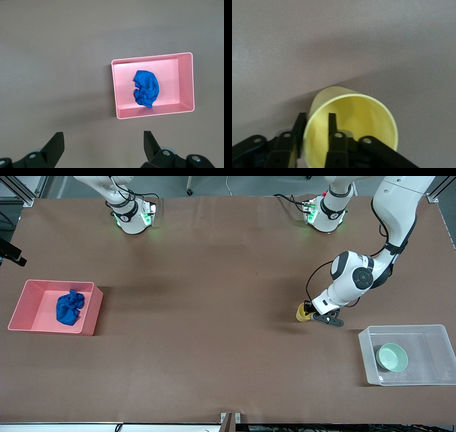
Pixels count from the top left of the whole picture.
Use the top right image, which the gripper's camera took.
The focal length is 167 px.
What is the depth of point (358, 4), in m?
0.202
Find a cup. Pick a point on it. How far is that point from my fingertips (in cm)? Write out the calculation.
Where the fingertips would meet: at (317, 129), depth: about 16.4 cm
Cup: at (360, 112), depth: about 18.6 cm
Ahead = object depth - fingertip depth = 18.6 - 16.4 = 2.2 cm
Right of the fingertips: about 4.7 cm
Down from the fingertips: about -1.1 cm
Distance = sqrt(ahead^2 + right^2 + down^2) = sqrt(2.2^2 + 4.7^2 + (-1.1)^2) = 5.3 cm
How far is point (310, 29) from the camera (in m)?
0.198
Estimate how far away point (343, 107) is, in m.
0.199
